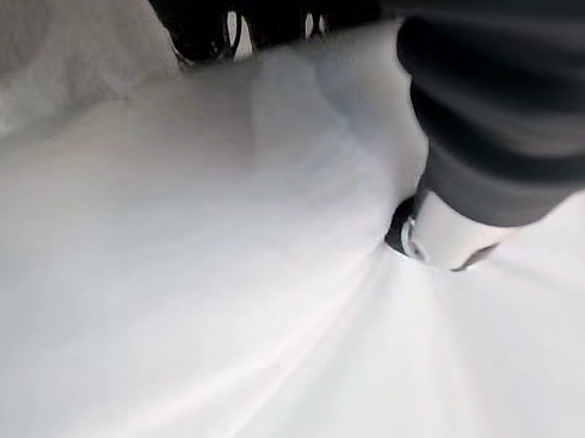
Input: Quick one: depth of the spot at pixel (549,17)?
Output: about 8.3cm
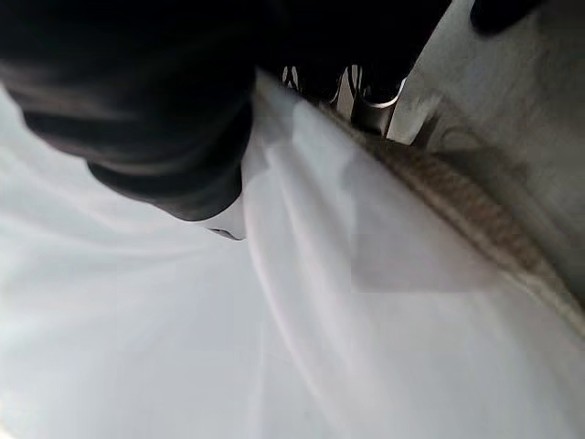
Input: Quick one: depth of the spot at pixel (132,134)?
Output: about 11.7cm
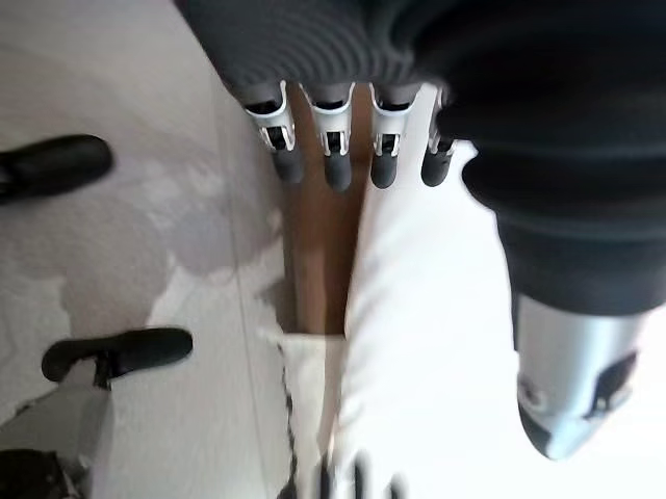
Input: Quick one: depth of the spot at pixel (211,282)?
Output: about 61.1cm
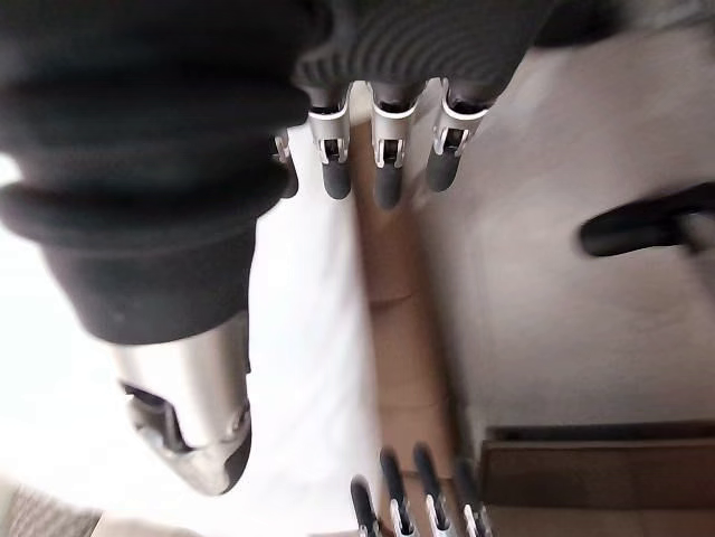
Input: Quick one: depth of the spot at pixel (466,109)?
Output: about 12.5cm
